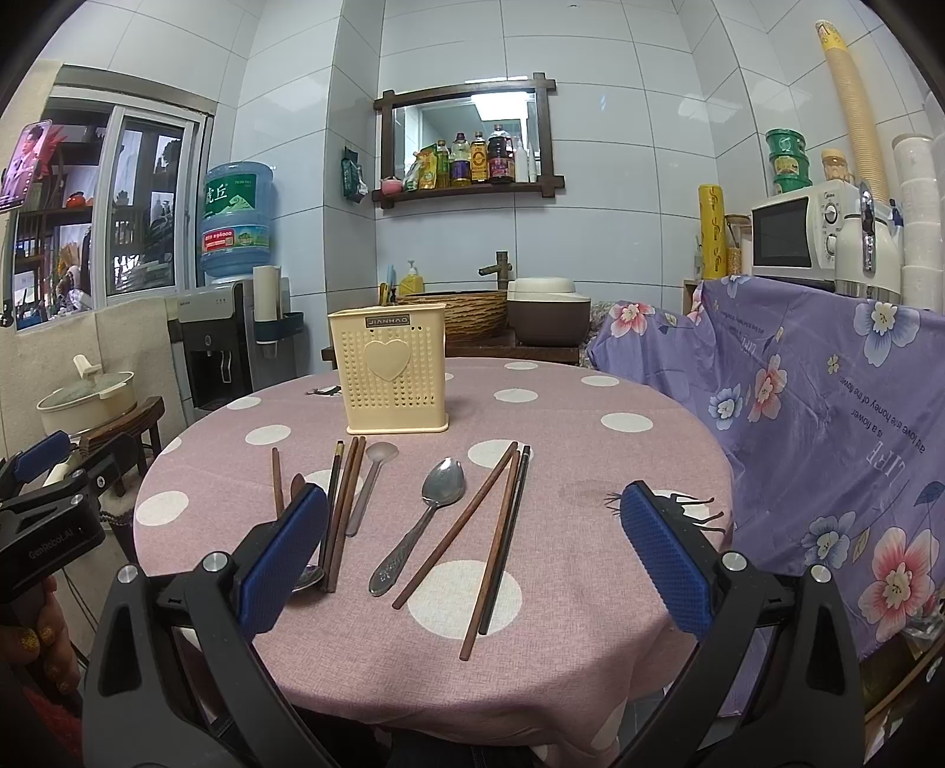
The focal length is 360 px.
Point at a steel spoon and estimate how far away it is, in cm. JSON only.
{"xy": [423, 520], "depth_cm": 27.6}
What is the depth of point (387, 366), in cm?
42.8
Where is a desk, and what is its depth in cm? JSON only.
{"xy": [590, 661], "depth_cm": 14.3}
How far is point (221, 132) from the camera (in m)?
0.937
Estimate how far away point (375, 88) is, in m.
1.216
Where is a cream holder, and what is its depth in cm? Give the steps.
Pixel: (389, 368)
Opposite edges: (339, 372), (444, 367)
Size in pixels = √((444 - 339)² + (372 - 367)²) = 105 px
True size ≈ 13.1 cm
Depth = focal length × true size / size in pixels = 360 × 13.1 / 105 = 44.9 cm
